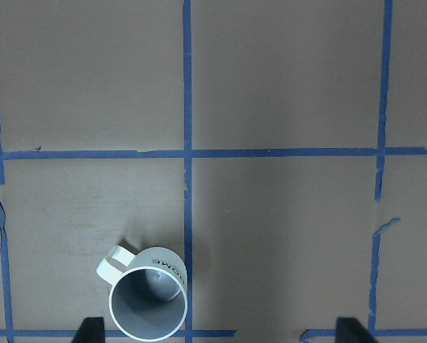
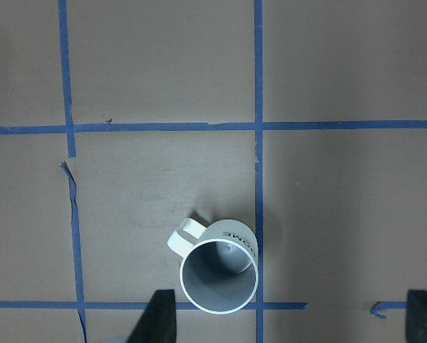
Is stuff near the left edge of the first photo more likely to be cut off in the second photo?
no
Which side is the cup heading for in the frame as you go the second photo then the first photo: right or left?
left
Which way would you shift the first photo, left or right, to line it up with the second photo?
right
